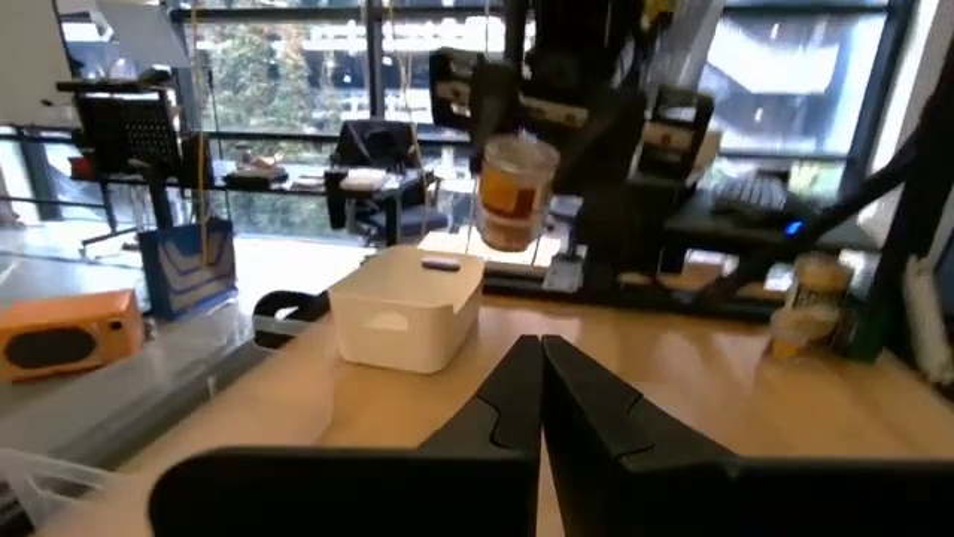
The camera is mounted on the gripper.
Measured across, the yellow label seen at <498, 188> comes to 2.2 cm.
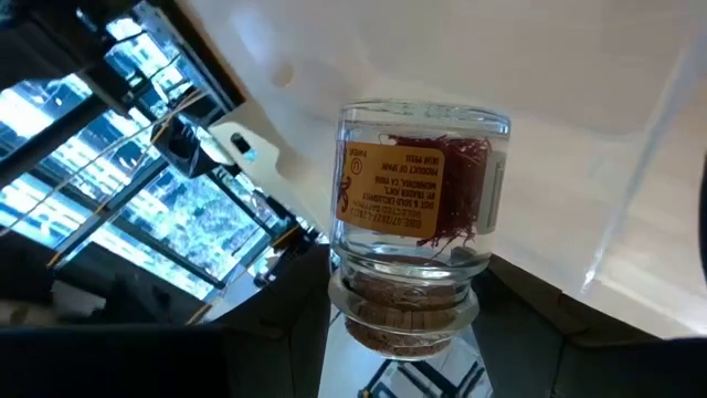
Measured across, the labelled spice jar comes to 3.5 cm.
